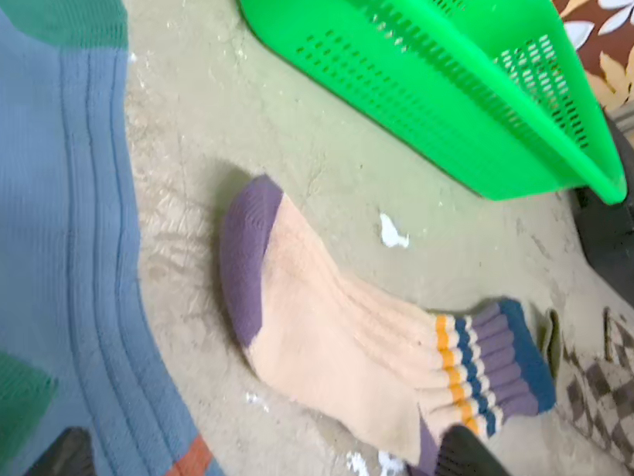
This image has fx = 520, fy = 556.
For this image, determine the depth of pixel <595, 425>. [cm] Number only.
46.7

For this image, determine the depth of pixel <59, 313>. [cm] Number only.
16.4

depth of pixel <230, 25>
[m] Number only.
0.287

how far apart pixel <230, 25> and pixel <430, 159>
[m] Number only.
0.189

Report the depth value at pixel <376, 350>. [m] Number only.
0.278

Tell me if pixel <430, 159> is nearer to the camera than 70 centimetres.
Yes.

